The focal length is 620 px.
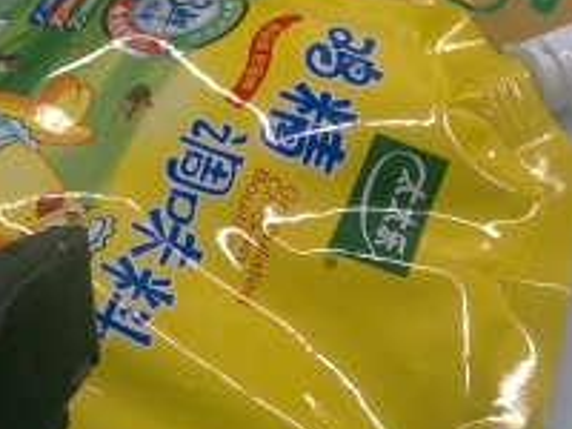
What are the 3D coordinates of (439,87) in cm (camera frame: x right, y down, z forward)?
(4.0, -3.3, 15.8)

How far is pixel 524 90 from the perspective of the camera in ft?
0.509

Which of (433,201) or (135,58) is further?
(135,58)

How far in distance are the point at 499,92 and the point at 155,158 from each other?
0.088 m

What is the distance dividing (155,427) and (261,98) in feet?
0.269

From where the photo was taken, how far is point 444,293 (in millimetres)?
135

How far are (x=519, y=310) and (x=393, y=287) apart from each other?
1.09 inches

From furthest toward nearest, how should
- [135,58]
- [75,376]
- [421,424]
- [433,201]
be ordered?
[135,58], [433,201], [421,424], [75,376]

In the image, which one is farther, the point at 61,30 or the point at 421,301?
the point at 61,30

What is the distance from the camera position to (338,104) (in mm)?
157

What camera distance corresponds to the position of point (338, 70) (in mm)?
162

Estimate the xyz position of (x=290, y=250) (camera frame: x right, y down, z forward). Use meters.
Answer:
(0.001, 0.008, 0.143)

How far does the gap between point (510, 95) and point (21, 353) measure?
12.8 centimetres

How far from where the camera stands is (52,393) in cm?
7.9

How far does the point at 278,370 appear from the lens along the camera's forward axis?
131 millimetres

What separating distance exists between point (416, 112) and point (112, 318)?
0.086 m

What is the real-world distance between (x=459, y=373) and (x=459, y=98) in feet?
0.226

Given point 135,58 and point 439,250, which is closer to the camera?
point 439,250

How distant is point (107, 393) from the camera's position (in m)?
0.136

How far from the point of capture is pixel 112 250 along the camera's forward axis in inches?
5.77

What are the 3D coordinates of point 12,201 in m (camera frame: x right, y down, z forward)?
(-0.066, -0.003, 0.155)

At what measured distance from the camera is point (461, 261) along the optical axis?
0.138m

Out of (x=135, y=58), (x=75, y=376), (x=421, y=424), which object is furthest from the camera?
(x=135, y=58)
